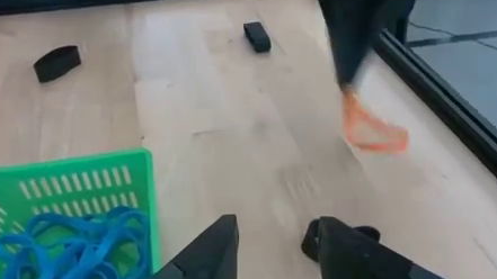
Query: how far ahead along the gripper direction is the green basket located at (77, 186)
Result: 14.4 centimeters
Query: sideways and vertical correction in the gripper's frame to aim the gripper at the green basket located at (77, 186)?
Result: 13.1 centimeters to the left, 4.9 centimeters down
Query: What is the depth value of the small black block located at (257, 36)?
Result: 45.4 centimeters
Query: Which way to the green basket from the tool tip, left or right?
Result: Left
